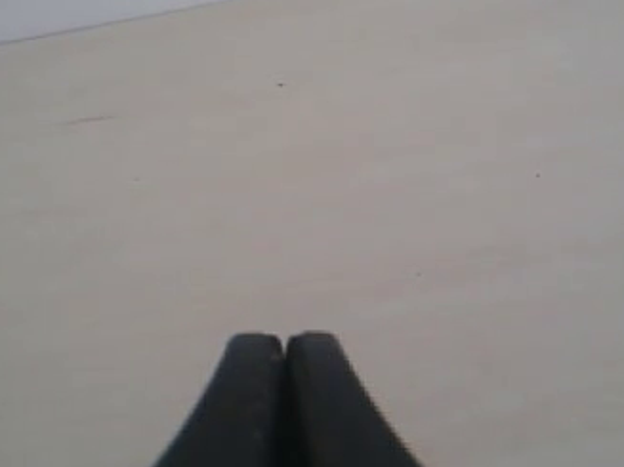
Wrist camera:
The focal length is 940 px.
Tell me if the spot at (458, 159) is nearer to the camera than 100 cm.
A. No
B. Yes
B.

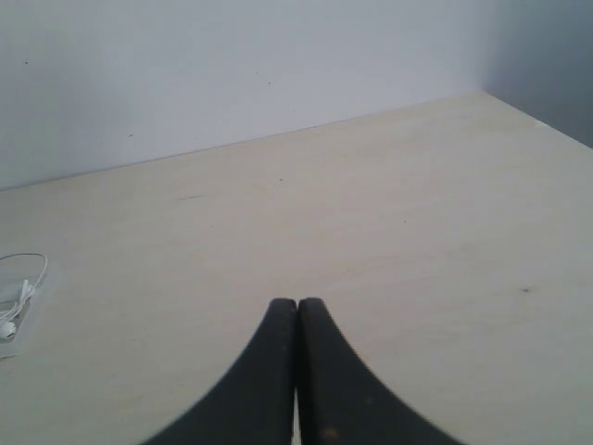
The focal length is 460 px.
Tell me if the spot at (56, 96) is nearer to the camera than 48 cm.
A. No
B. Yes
A.

